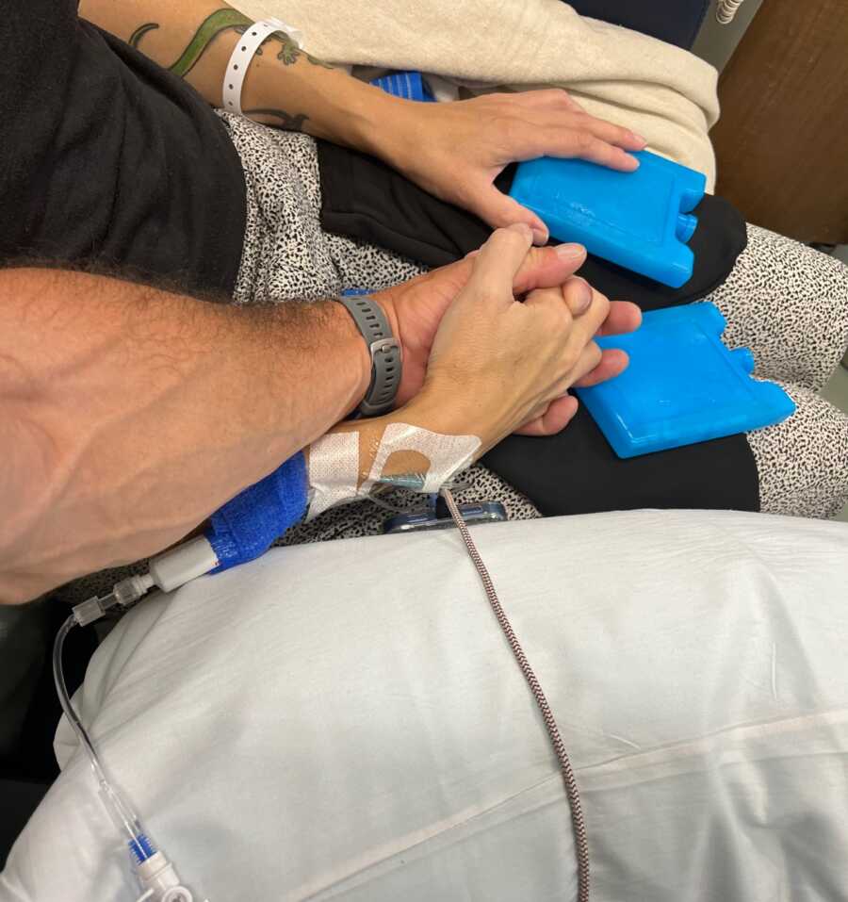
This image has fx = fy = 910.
How wide must the gripper open to fit around the blue gel ice pack at (680, 385)? (Unit: centimeters) A rough figure will do. Tell me briefly. It measures about 8 centimetres.
The white wristband: how long? (Unit: centimeters) A rough figure will do. Tell me briefly. I'd guess 7 centimetres.
